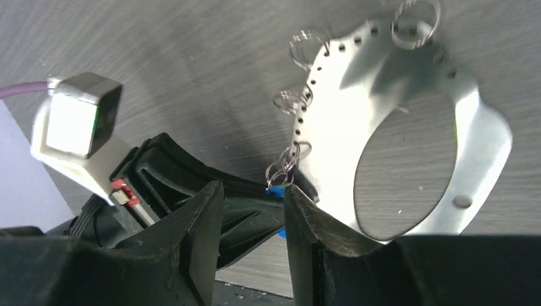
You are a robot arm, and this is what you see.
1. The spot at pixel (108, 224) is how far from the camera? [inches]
7.8
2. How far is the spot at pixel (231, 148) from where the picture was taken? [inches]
10.1
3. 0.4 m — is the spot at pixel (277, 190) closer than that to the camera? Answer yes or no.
yes
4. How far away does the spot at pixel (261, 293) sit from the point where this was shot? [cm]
33.0
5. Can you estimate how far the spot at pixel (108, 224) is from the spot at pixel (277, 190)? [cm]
12.1
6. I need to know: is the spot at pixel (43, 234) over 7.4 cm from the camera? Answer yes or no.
yes
